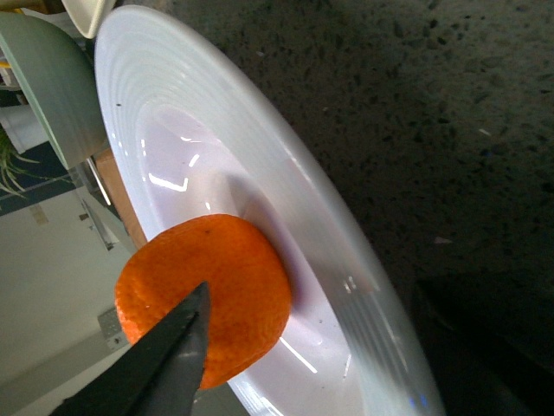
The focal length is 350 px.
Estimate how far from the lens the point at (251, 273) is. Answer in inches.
5.4 inches

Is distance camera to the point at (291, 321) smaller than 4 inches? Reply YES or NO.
NO

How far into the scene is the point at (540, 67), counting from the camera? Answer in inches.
2.2 inches

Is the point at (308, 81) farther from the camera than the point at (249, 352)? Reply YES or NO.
NO

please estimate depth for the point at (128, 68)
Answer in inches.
4.8 inches

